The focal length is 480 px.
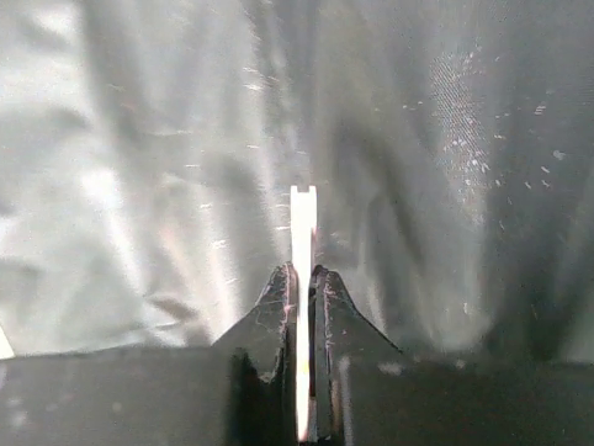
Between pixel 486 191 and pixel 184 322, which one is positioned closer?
pixel 486 191

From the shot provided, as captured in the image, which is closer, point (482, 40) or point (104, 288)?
point (482, 40)

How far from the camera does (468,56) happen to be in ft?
0.360

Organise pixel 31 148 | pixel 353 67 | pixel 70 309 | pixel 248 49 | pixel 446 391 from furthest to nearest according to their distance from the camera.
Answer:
pixel 70 309, pixel 31 148, pixel 248 49, pixel 353 67, pixel 446 391

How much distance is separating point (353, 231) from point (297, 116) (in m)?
0.047

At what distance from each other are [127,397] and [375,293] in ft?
0.459

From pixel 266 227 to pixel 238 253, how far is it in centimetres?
2.2

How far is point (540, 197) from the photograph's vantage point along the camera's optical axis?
0.106m

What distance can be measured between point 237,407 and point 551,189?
89 mm

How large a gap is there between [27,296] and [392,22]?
0.259m

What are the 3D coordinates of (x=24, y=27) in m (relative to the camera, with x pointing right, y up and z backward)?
(-0.133, 0.095, -0.240)

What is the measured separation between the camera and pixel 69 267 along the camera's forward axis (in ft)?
0.950

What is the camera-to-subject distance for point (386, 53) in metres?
0.129

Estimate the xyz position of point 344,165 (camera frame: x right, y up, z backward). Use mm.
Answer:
(16, 19, -164)

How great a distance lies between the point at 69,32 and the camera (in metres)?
0.244

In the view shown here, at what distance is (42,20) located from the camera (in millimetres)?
240

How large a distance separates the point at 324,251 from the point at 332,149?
1.54 inches

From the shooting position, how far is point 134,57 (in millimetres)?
214

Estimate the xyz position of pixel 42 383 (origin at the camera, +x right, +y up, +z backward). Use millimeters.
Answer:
(-18, -11, -34)

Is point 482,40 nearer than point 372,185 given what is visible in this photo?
Yes

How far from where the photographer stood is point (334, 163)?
0.556 ft

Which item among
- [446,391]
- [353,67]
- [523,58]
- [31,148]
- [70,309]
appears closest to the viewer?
[446,391]

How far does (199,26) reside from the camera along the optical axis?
0.188m
